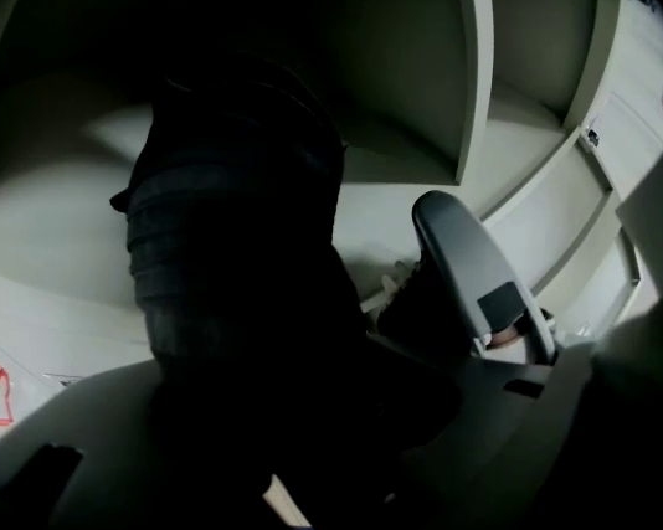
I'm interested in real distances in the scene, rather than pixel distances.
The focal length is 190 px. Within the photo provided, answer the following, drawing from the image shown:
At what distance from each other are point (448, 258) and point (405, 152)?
195mm

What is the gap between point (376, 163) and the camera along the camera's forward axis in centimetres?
24.0

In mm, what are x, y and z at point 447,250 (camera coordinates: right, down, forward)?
(70, -8, 105)

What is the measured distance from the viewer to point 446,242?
106 millimetres

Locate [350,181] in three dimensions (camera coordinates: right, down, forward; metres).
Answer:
(0.029, -0.117, 0.250)

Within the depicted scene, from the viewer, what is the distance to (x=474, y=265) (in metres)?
0.10

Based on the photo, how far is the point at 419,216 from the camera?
4.46 inches

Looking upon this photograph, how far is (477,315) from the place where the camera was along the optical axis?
0.299ft

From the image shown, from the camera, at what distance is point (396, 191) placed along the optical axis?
222mm

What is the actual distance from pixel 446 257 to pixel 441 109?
0.535 feet

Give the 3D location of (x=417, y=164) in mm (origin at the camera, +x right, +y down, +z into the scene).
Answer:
(115, -127, 216)

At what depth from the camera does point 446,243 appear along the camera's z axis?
0.348 feet

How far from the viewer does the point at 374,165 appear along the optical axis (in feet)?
0.79

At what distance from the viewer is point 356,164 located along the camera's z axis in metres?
0.25
